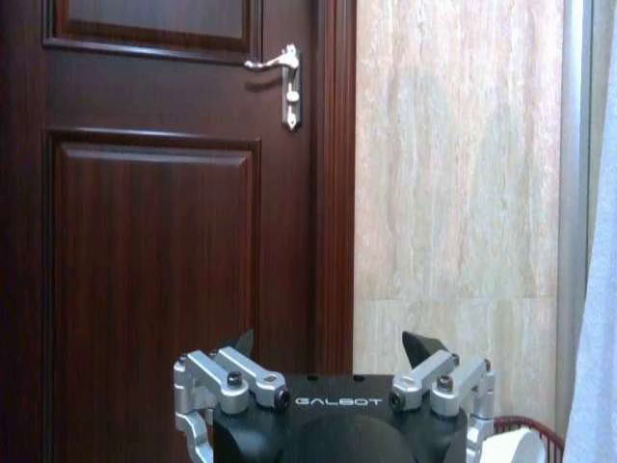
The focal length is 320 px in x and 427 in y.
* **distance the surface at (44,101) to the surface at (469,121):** 892 mm
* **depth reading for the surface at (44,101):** 641 mm
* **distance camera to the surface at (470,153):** 691 mm
